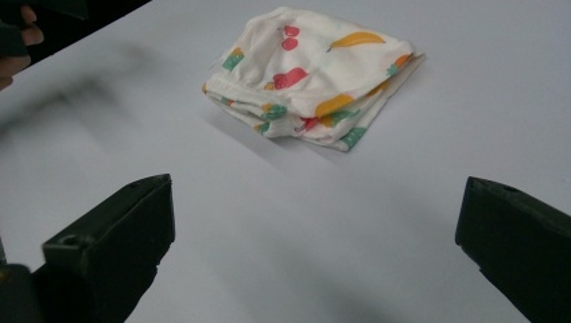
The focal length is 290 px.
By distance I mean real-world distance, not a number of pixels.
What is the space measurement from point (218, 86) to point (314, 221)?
0.13 m

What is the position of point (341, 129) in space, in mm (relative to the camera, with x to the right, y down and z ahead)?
(39, -22, 201)

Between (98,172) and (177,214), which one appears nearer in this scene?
(177,214)

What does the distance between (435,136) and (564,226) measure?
13.8 centimetres

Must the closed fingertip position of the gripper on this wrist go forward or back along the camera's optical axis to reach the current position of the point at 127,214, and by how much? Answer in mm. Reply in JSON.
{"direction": "back", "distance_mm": 46}

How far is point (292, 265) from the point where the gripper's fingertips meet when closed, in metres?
0.07

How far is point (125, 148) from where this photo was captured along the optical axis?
10.31 inches

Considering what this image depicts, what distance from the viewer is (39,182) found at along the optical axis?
0.865 feet

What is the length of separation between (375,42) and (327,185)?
0.446 feet

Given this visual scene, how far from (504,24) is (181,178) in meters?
0.30

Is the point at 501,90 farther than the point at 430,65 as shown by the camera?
No

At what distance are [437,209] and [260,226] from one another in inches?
3.98

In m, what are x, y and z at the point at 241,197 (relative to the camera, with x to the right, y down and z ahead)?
(-0.029, 0.024, 0.196)

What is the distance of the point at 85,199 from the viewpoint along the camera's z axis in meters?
0.23

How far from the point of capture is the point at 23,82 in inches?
16.24

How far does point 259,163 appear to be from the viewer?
0.687ft

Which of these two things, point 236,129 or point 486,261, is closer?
point 486,261

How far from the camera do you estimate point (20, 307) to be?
0.04 m

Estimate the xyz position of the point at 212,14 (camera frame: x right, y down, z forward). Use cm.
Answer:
(-10.2, -20.7, 40.9)

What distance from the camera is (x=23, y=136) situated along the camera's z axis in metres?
0.32

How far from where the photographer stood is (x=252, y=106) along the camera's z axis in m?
0.20

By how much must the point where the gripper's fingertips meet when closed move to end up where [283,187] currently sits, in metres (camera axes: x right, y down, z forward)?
(-0.010, 0.011, 0.080)

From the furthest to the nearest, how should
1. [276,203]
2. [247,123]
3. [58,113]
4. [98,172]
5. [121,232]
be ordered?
1. [58,113]
2. [98,172]
3. [247,123]
4. [276,203]
5. [121,232]

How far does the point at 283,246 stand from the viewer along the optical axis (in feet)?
0.55

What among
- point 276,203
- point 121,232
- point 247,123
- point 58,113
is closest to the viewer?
point 121,232

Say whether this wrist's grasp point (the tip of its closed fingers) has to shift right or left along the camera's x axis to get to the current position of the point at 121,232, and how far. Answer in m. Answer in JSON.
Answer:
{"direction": "left", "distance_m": 0.045}

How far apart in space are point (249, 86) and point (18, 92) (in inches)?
15.00
